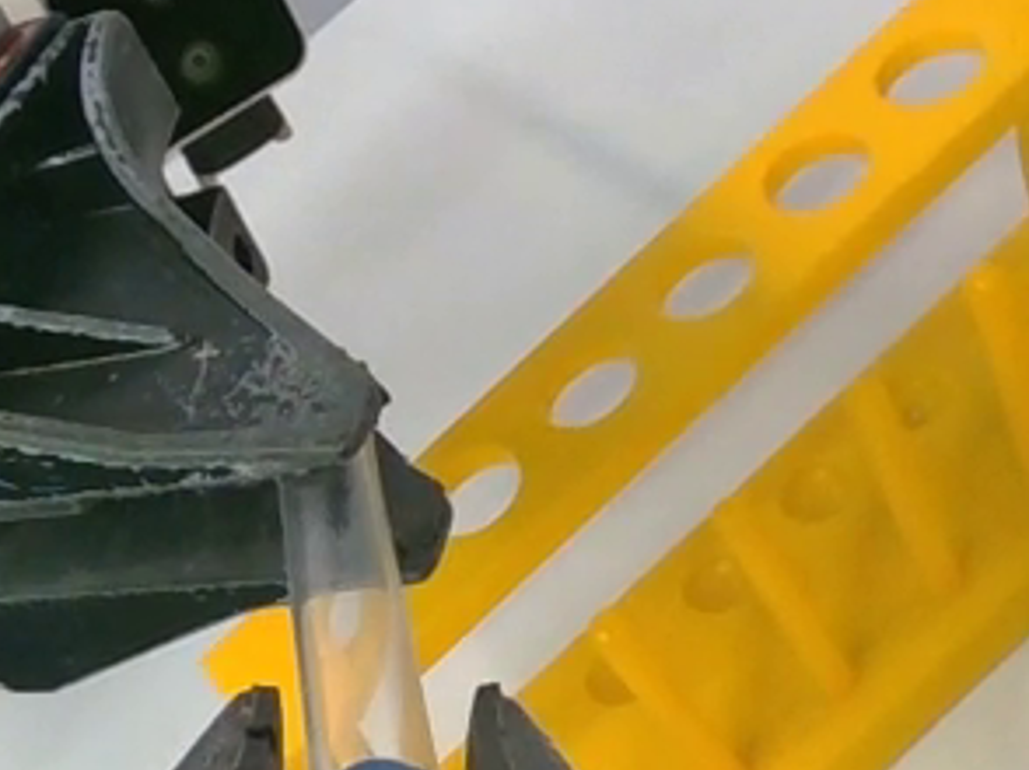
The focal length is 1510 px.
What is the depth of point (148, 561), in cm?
20.0
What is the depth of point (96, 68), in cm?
23.5
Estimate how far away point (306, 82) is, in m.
0.617
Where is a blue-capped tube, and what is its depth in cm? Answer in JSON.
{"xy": [372, 761], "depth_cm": 14.1}
